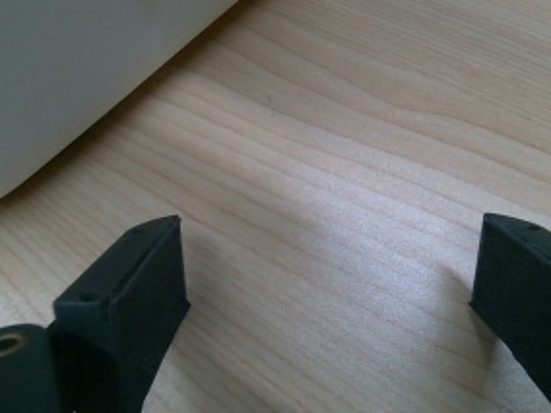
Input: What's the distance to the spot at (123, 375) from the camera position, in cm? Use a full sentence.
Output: The spot at (123, 375) appears at a camera distance of 6.5 cm.
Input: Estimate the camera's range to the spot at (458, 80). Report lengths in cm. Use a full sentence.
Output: The z-distance from the camera to the spot at (458, 80) is 14.6 cm.
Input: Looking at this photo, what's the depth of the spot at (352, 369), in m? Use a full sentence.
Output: From the viewpoint of this photo, the spot at (352, 369) is 0.099 m away.
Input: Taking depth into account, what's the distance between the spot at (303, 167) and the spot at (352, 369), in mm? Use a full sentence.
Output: A straight line from the spot at (303, 167) to the spot at (352, 369) would be 60 mm long.
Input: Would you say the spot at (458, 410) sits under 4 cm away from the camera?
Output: No.
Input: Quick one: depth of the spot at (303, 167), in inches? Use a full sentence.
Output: Seen from the camera, the spot at (303, 167) lies at a depth of 5.1 in.
